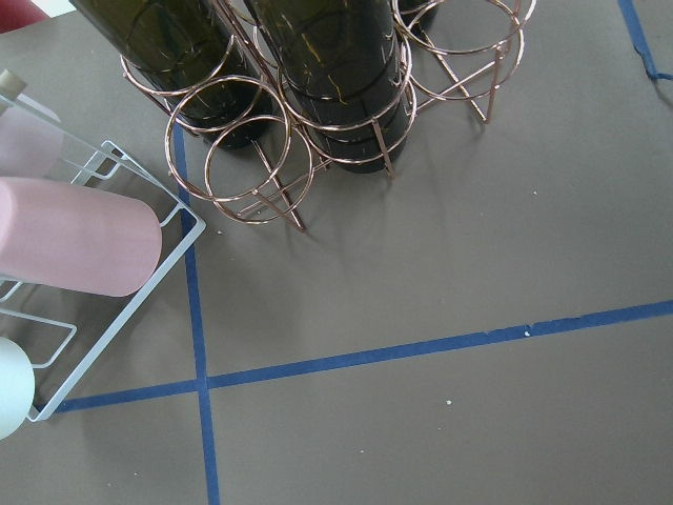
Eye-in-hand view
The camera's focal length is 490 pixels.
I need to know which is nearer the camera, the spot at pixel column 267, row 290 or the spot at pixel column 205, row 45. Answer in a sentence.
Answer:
Looking at the spot at pixel column 267, row 290 and the spot at pixel column 205, row 45, what sits nearer the lens is the spot at pixel column 205, row 45.
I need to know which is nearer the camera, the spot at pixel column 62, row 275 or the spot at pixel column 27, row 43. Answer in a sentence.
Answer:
Looking at the spot at pixel column 62, row 275 and the spot at pixel column 27, row 43, what sits nearer the lens is the spot at pixel column 62, row 275.
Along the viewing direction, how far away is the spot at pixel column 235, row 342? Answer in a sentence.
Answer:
The scene depth at the spot at pixel column 235, row 342 is 41.1 cm.
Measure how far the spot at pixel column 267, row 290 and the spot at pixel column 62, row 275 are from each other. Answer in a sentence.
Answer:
A string stretched from the spot at pixel column 267, row 290 to the spot at pixel column 62, row 275 would measure 15.4 cm.
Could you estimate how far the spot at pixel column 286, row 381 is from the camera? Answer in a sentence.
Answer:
Relative to the camera, the spot at pixel column 286, row 381 sits at a depth of 39.6 cm.
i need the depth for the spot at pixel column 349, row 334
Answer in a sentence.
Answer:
The photo places the spot at pixel column 349, row 334 at a depth of 39.3 cm.
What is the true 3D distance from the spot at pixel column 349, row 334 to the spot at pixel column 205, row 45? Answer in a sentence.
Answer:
A string stretched from the spot at pixel column 349, row 334 to the spot at pixel column 205, row 45 would measure 23.6 cm.
